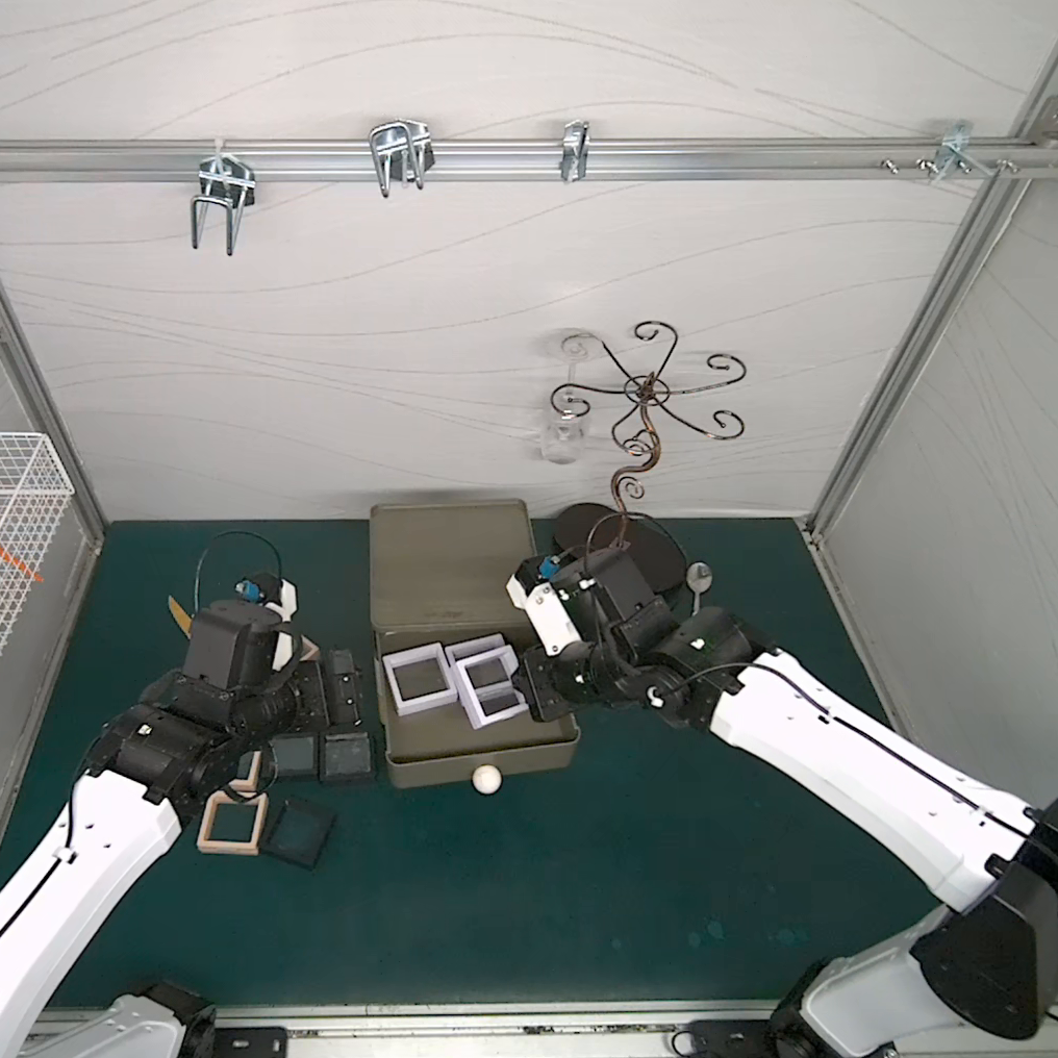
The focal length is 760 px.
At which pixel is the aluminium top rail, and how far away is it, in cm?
(573, 153), 80.0 cm
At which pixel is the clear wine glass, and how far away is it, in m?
(572, 349), 0.974 m
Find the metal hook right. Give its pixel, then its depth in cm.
(955, 144), 78.0 cm
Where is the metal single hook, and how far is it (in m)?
(575, 150), 0.803 m
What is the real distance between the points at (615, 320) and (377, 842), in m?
0.732
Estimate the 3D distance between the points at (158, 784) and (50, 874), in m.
0.079
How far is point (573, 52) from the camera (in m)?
0.768
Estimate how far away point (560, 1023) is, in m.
0.786
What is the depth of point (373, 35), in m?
0.762
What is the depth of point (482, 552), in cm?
90.9
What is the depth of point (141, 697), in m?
0.572
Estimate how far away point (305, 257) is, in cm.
92.3
